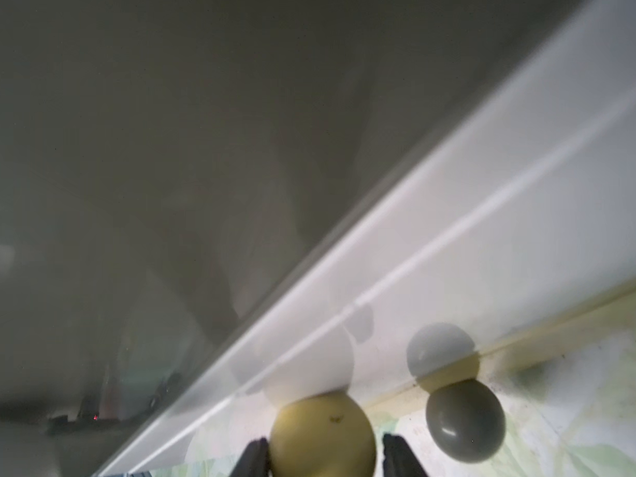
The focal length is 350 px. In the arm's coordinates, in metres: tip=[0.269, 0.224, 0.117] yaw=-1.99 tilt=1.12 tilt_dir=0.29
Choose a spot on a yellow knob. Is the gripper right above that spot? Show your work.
Yellow knob: at (323, 454)
Where the gripper would land: (445, 429)
Gap right in the picture ≈ 0.011 m (measured in the arm's xy plane; from this camera angle, the point appears left of the landing spot)
Gap up in the picture ≈ 0.002 m
Picture right, in the arm's axes = (cos(yaw), sin(yaw)) = (cos(-1.99), sin(-1.99)) = (-0.407, -0.913)
Picture up, in the arm's axes = (-sin(yaw), cos(yaw)) = (0.913, -0.407)
Move = gap right × picture right + gap up × picture up = 0.011 × (-0.407, -0.913) + 0.002 × (0.913, -0.407) = (-0.003, -0.011) m
Target = tip + move = (0.269, 0.224) + (-0.003, -0.011) = (0.266, 0.213) m
Length of the move = √((-0.003)² + (-0.011)²) = 0.011 m
Lined up (within 0.02 m)? 0.011 < 0.02, so yes
